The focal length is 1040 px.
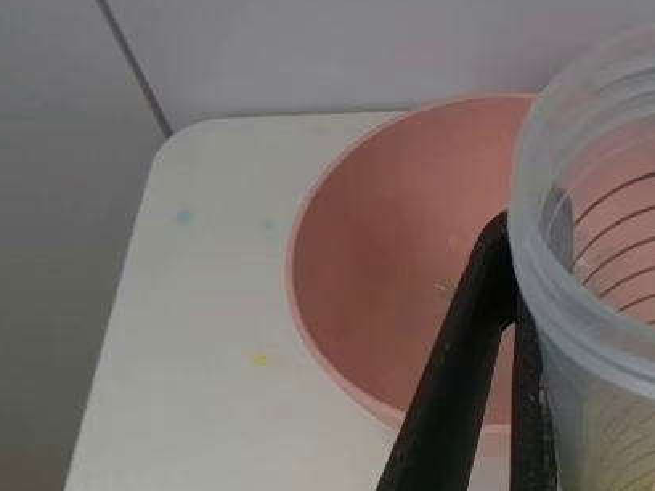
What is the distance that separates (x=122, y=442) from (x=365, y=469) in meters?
0.103

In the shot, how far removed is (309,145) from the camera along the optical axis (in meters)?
0.520

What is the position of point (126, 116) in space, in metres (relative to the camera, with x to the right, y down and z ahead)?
(-0.093, -0.063, 0.545)

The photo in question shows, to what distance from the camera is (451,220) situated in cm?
43.6

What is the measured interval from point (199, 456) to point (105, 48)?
7.50 inches

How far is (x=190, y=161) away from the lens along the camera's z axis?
53.2cm

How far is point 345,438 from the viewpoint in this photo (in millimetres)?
435

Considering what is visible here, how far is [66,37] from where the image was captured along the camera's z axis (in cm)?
50.3

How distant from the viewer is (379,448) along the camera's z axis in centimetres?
43.0

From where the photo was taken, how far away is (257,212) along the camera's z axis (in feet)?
1.659

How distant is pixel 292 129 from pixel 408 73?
6.6cm

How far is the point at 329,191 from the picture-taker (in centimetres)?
40.8

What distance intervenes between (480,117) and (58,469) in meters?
0.640

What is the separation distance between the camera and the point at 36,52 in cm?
51.4

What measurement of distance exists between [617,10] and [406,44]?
0.319 ft

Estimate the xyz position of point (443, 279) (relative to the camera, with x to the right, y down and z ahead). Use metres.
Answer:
(0.050, 0.014, 0.440)

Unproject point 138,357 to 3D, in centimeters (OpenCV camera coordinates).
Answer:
(-7.7, 4.8, 48.0)
